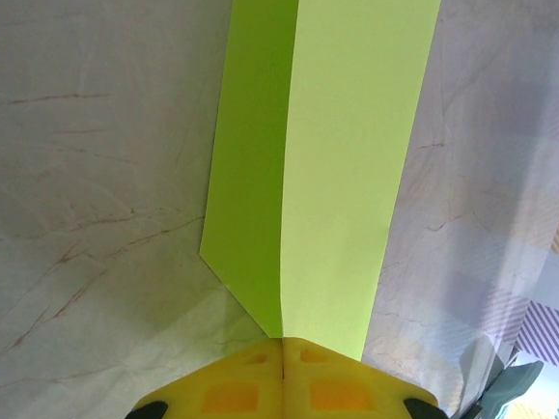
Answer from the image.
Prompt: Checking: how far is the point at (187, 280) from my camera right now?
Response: 10.1 centimeters

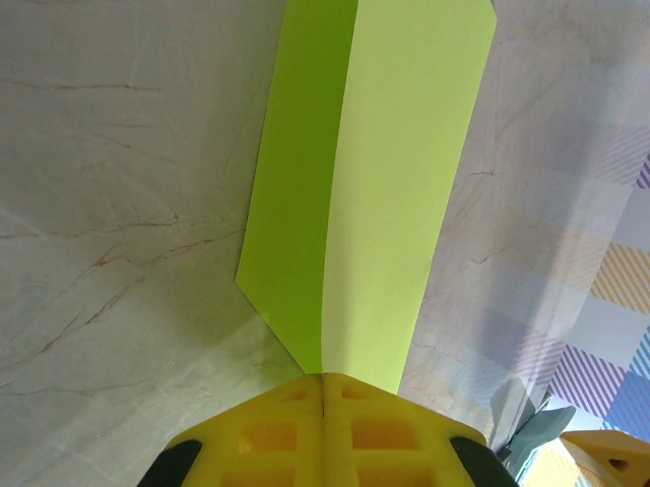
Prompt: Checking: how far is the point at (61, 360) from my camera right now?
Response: 7.7 centimeters

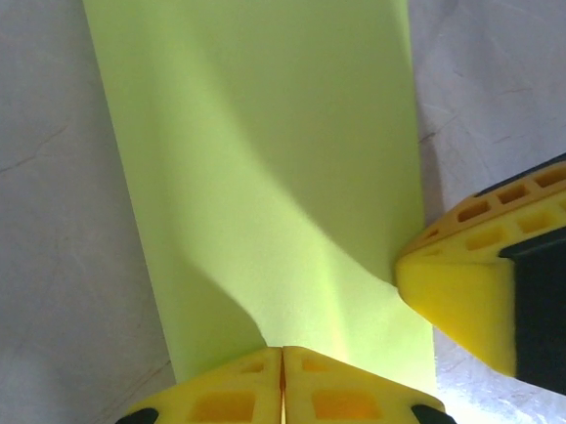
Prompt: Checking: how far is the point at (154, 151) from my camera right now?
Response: 8.0 centimeters

